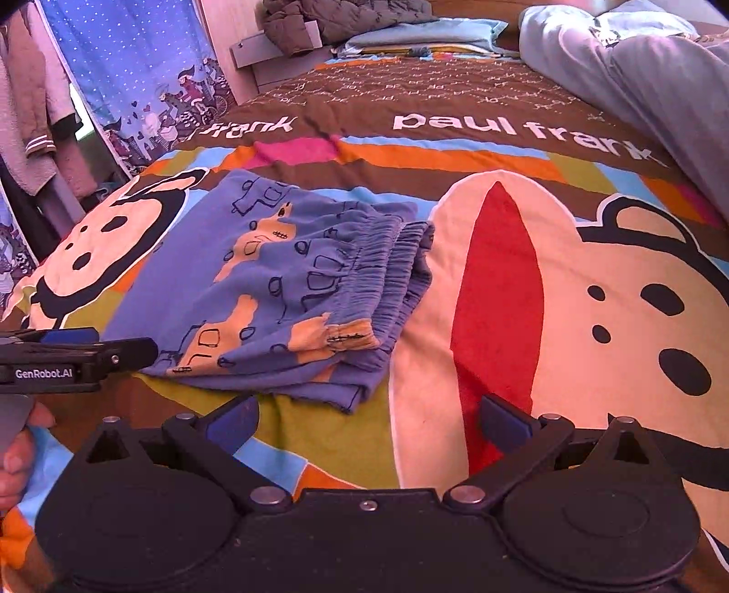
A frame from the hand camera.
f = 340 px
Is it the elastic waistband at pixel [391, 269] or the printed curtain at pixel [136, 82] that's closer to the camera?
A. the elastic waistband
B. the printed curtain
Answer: A. the elastic waistband
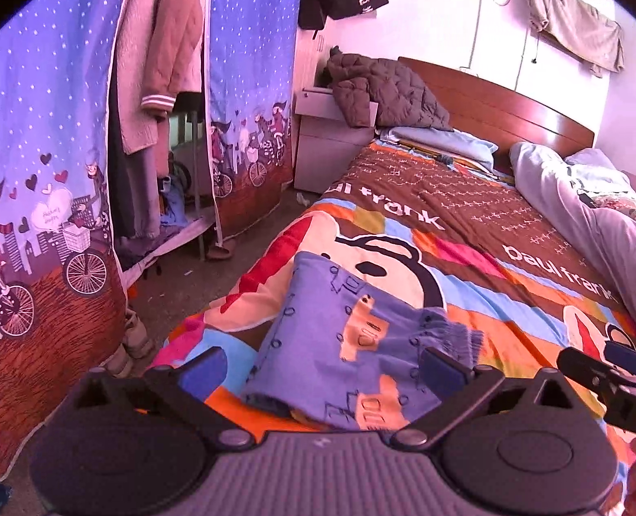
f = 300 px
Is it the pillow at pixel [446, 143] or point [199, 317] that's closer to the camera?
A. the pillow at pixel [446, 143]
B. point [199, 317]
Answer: B. point [199, 317]
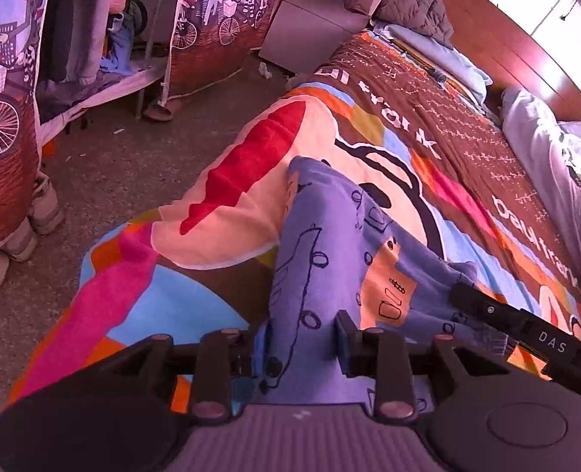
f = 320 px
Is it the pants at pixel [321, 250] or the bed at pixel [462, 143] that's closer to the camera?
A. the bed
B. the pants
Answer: B. the pants
